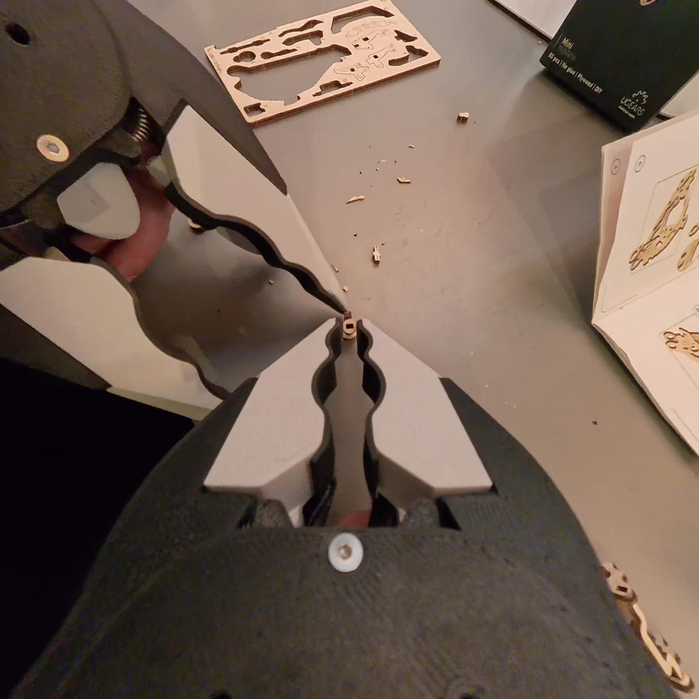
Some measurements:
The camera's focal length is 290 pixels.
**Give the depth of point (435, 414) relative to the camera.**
81 millimeters

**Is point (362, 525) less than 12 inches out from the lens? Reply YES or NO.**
YES

